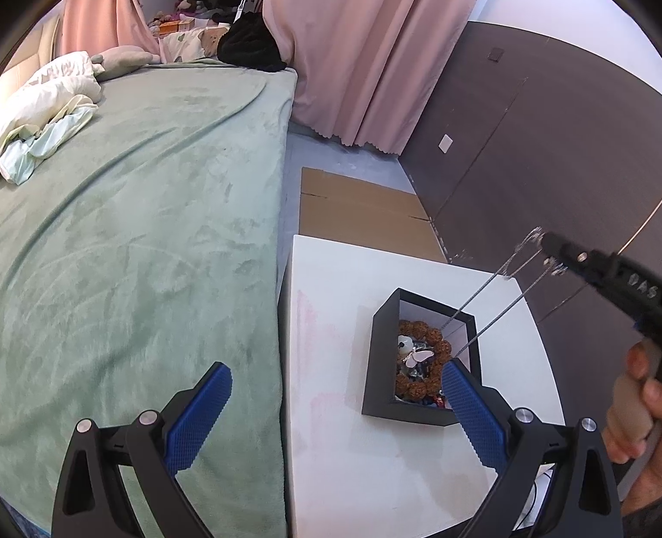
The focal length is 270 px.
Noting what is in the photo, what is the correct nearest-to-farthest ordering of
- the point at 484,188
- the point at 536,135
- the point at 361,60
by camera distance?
the point at 536,135 < the point at 484,188 < the point at 361,60

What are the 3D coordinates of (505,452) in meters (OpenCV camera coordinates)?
(0.051, 0.052, 0.050)

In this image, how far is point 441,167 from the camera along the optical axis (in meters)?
1.270

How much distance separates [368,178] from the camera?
145.9 centimetres

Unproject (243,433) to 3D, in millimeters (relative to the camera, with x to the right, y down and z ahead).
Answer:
(-75, 137, 184)

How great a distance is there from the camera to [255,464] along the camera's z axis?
17.0 cm

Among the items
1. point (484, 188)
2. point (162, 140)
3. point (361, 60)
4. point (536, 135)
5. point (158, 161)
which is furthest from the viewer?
point (361, 60)

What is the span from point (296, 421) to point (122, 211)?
0.351 meters

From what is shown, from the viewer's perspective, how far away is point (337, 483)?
0.569 ft

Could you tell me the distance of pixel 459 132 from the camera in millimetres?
1121

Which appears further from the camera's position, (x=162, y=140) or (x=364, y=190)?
(x=364, y=190)

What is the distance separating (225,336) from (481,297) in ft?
1.251

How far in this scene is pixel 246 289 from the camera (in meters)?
0.277

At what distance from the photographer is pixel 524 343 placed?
0.350m

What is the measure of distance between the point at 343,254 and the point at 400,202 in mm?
1151

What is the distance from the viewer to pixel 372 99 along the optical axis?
133.6 cm

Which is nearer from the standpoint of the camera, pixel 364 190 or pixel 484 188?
pixel 484 188

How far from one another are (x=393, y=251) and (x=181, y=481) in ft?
3.500

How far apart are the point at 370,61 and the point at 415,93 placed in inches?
13.32

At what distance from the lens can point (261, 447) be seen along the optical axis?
181 mm

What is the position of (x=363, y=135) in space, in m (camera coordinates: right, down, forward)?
(0.203, -0.852, 1.536)

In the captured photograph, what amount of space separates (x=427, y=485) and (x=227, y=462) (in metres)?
0.191

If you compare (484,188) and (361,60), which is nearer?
(484,188)
